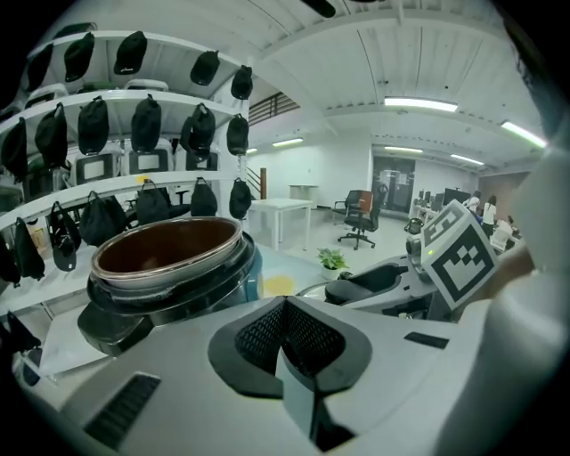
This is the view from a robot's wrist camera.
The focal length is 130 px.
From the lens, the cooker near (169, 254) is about 22.8 centimetres away.
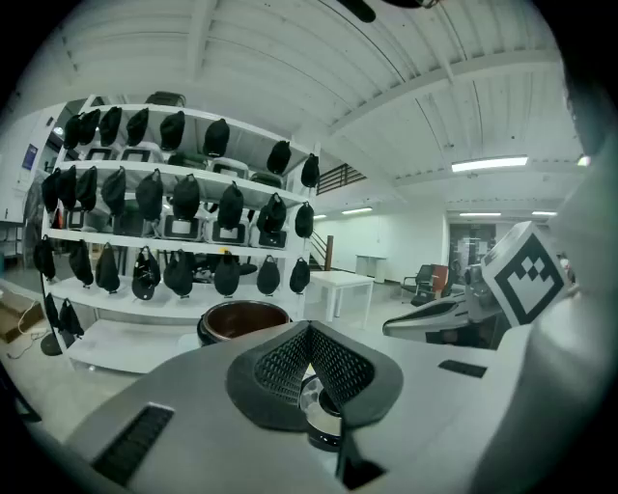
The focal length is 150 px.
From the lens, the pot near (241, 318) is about 41.7 centimetres away.
